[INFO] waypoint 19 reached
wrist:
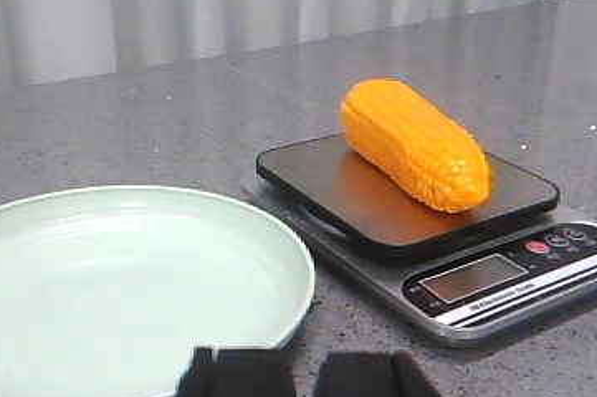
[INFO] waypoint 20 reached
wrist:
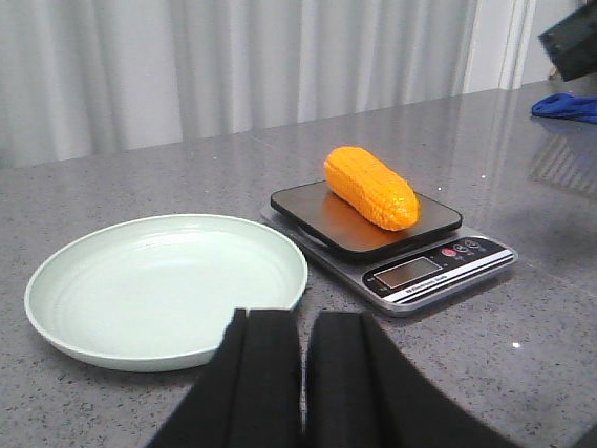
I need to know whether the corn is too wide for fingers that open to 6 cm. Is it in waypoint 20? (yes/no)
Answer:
No
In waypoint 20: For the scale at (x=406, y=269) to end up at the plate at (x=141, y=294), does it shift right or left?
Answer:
left
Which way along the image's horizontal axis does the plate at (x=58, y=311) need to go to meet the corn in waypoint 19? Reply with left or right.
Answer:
right
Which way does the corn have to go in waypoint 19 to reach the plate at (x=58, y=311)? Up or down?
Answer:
down
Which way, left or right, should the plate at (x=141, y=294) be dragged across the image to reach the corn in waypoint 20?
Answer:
right
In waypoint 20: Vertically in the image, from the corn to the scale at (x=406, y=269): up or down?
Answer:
down
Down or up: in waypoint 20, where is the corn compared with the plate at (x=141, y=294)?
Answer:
up
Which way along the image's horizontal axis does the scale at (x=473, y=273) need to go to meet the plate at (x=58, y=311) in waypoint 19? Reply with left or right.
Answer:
left
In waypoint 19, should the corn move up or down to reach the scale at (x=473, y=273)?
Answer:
down
